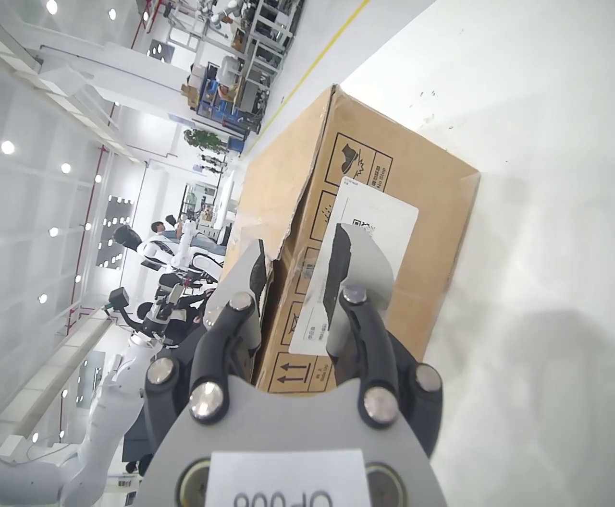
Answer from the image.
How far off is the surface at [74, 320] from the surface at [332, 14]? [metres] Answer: About 9.01 metres.
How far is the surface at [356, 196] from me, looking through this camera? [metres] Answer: About 0.16 metres.
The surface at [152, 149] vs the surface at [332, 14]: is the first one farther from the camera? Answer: Yes.
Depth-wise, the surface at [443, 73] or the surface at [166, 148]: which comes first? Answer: The surface at [443, 73].
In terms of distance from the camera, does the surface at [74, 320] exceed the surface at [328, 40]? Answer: Yes.
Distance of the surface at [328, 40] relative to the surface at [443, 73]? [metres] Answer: About 3.03 metres.
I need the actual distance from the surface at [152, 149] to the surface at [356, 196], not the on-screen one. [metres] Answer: About 7.80 metres.
